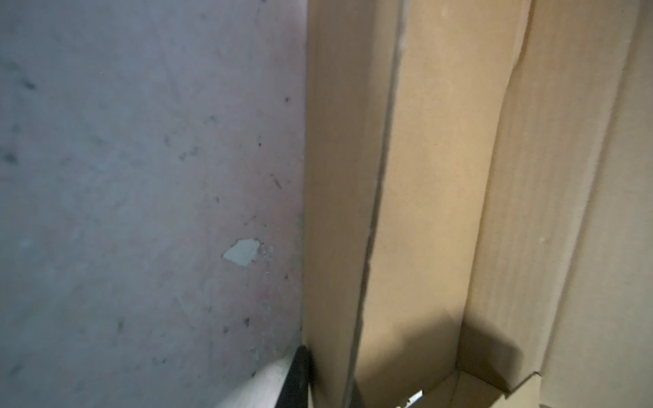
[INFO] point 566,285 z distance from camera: 15 cm
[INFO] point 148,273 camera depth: 6 cm
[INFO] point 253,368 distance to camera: 9 cm
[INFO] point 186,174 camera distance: 7 cm
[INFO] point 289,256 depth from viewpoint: 9 cm
